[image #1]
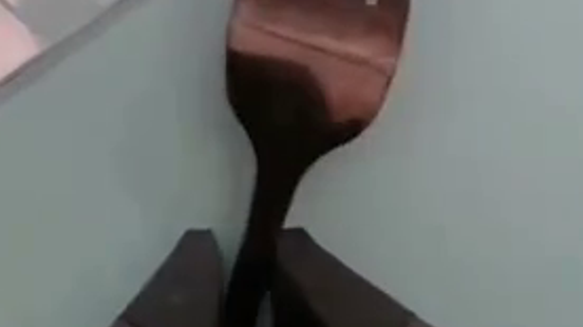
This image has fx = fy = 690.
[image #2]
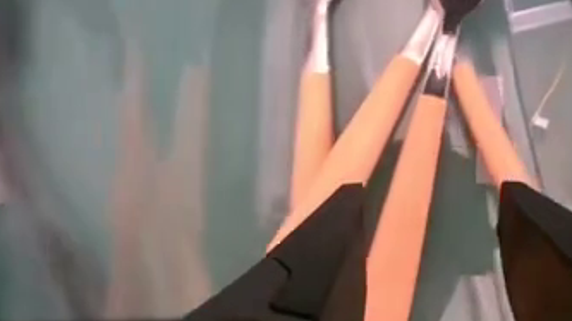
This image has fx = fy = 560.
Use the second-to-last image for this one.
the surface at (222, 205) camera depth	10.3 centimeters.
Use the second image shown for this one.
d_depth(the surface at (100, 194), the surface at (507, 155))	4.3 centimeters.
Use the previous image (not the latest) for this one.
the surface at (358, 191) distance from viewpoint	10.8 centimeters.
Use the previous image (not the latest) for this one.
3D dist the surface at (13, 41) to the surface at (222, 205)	4.0 centimeters.
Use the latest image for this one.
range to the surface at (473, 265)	19.7 centimeters.
